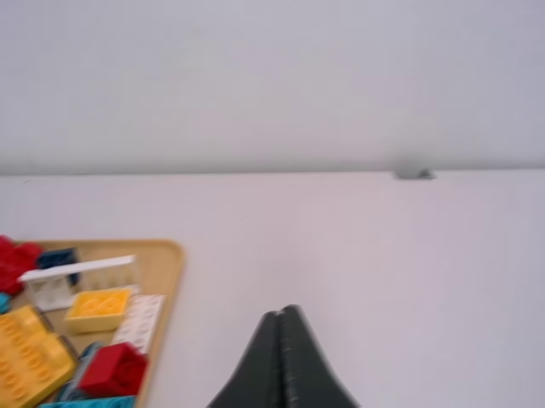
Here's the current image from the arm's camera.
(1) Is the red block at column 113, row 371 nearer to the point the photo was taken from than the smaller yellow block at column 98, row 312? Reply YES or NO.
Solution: YES.
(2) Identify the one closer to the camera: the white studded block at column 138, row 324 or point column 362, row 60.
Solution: white studded block at column 138, row 324
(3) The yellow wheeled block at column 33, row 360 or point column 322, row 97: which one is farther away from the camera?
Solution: point column 322, row 97
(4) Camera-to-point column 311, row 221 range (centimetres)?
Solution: 45.3
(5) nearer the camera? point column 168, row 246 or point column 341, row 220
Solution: point column 168, row 246
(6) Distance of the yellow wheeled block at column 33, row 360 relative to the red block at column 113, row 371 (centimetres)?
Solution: 7.3
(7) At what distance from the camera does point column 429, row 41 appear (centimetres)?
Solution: 48.7
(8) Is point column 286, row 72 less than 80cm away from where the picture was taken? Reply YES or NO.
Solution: YES.
